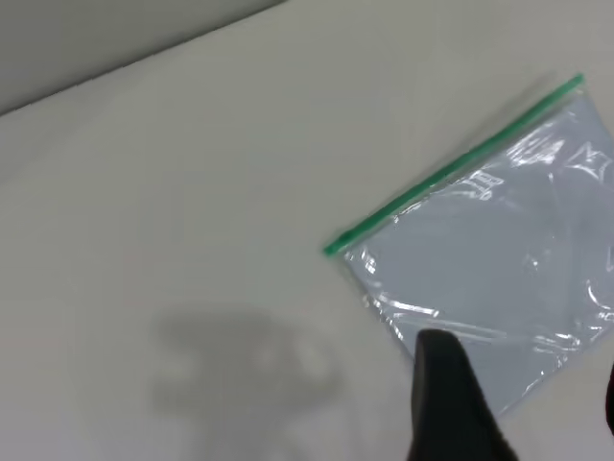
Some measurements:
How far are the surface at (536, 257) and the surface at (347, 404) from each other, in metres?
~0.247 meters.

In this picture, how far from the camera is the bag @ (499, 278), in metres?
~0.605 meters.

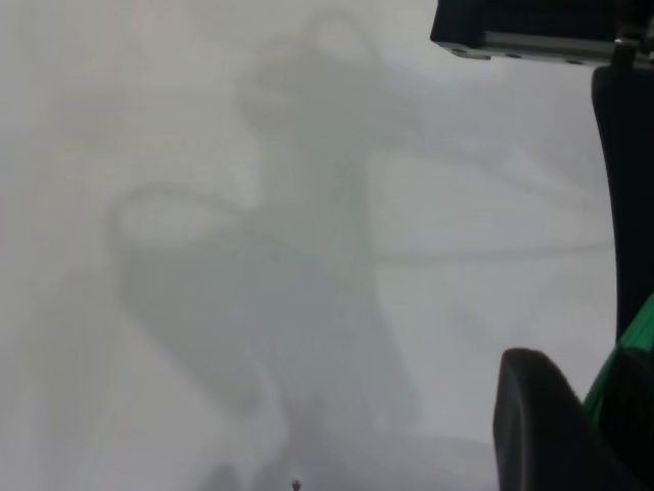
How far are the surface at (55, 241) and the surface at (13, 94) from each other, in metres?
~0.083 meters.

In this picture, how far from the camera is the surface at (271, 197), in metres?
~0.340 meters.

